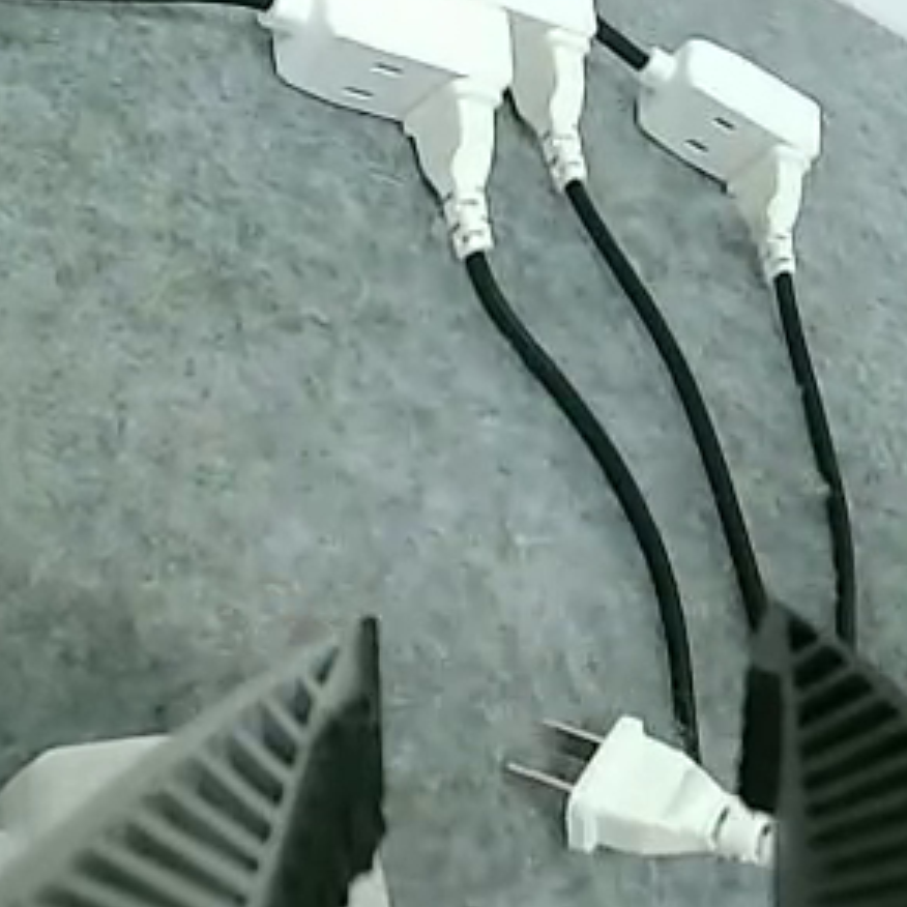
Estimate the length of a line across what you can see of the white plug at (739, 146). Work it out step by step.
Physical size ≈ 3.6 cm
Edges: (705, 175), (800, 95)
Size in the image = √((800 − 705)² + (175 − 95)²) = 124 px
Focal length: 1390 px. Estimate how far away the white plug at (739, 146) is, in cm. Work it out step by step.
Depth = focal length × physical size / size in the image = 1390 × 3.6 / 124 = 40.4 cm
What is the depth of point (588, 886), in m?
0.249
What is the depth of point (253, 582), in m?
0.239
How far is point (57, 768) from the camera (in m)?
0.182
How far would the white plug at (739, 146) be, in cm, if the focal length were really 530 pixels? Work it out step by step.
Depth = focal length × physical size / size in the image = 530 × 3.6 / 124 = 15.4 cm
